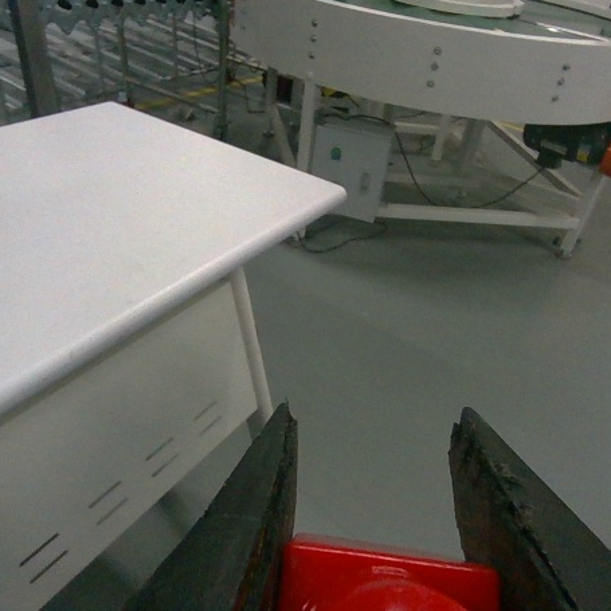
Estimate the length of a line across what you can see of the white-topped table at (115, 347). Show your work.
Actual size: about 69.2 cm
Edge pixels: (115, 104), (115, 543)
Size in the image = 543 - 104 = 439 px
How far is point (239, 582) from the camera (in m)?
0.062
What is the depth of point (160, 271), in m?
0.546
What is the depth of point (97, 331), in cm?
46.6
